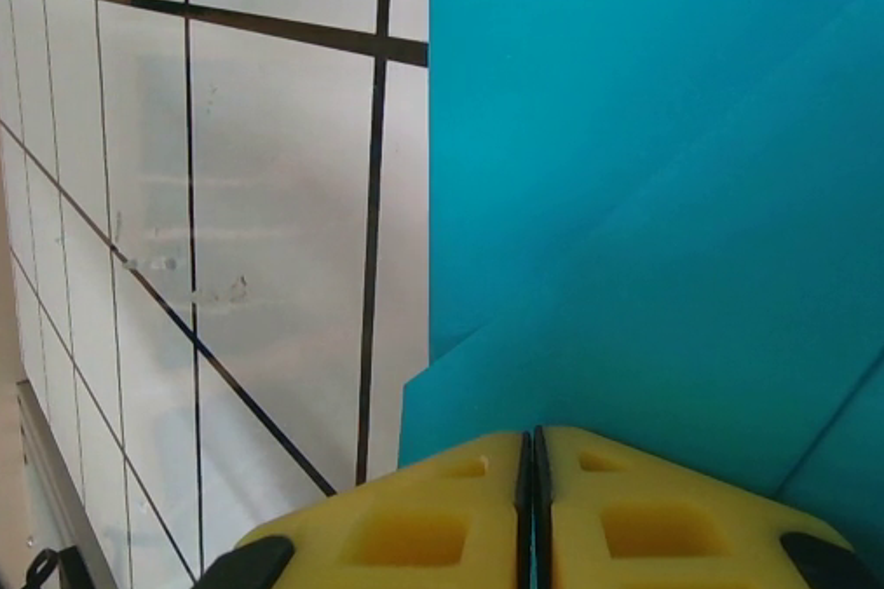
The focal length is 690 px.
how much further does the gripper need to advance to be level with the tile at 279,107
Roughly is fine. Answer in a sentence. Along the tool axis, the tile at 279,107 sits beyond the tool tip by 78 mm.
Looking at the wrist camera feed, what's the up/down separation between the tile at 279,107 and the gripper's pointing line? Roughly is fine. Answer in a sentence. From the hand camera's perspective, the tile at 279,107 is offset from the gripper centerline by 25 mm up.
Can you confirm the tile at 279,107 lies to the right of the end effector? Reply YES or NO. NO
